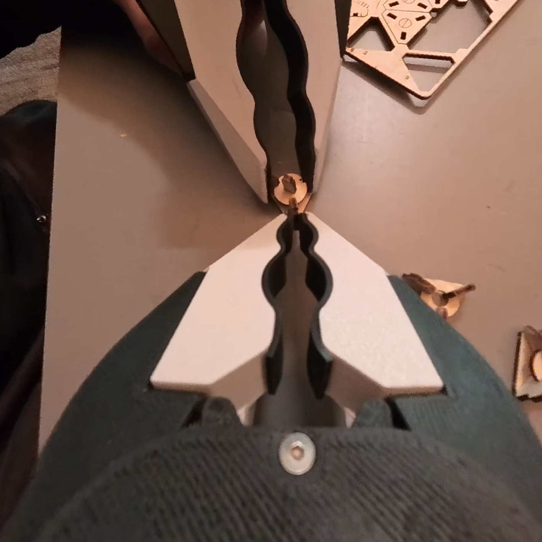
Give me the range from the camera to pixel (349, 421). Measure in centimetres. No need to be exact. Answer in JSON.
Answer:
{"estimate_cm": 13}
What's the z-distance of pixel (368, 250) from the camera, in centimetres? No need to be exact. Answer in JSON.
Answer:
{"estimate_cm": 16}
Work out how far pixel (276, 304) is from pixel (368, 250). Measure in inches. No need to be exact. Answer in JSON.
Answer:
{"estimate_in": 2}
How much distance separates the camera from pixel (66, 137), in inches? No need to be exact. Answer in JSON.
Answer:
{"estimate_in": 8}
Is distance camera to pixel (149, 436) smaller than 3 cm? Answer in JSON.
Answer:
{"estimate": false}
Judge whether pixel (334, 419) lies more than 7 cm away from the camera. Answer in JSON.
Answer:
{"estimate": true}
